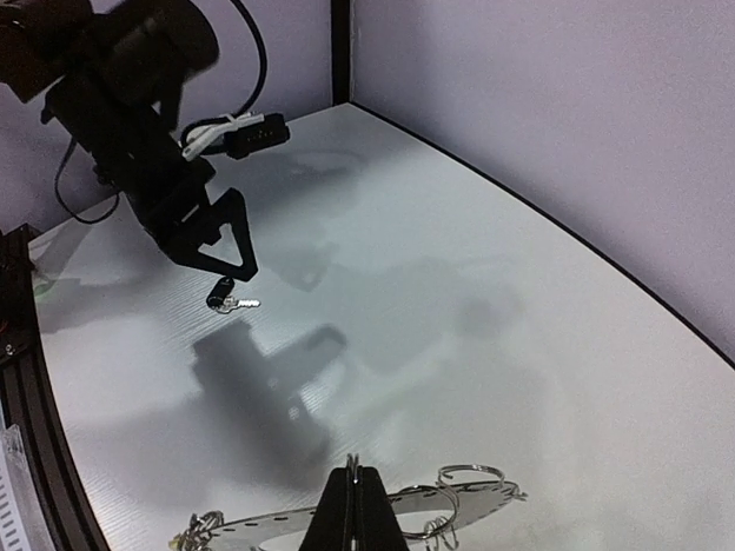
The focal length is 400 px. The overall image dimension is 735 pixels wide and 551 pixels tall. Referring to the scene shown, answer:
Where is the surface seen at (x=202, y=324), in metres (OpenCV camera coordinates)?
(-0.188, 0.056, 0.431)

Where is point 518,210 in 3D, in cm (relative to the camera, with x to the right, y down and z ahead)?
(23.5, -10.1, 59.3)

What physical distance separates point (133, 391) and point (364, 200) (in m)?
0.406

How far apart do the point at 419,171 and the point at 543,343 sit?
354mm

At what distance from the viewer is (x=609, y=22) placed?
391 mm

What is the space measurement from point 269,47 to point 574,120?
22.29 inches

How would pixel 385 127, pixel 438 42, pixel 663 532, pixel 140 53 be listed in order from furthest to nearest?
pixel 385 127
pixel 438 42
pixel 663 532
pixel 140 53

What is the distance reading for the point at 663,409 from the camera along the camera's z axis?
0.363 m

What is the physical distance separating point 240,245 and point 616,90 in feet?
1.666

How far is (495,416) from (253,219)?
1.334 ft

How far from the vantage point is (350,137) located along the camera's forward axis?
72.7cm

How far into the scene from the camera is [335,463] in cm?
33.4

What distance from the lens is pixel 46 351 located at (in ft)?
1.264

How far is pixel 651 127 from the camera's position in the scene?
0.418m

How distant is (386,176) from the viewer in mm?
639

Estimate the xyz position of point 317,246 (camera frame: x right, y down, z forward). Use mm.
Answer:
(-65, -37, 520)

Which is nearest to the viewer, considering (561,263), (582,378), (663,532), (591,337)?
(663,532)

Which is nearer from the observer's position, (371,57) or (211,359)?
(211,359)

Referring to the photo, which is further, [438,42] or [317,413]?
[438,42]

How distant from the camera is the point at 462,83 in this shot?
63.3 centimetres

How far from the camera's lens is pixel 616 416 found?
14.26 inches

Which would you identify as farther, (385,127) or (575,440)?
(385,127)

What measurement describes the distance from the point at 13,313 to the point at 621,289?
844 millimetres
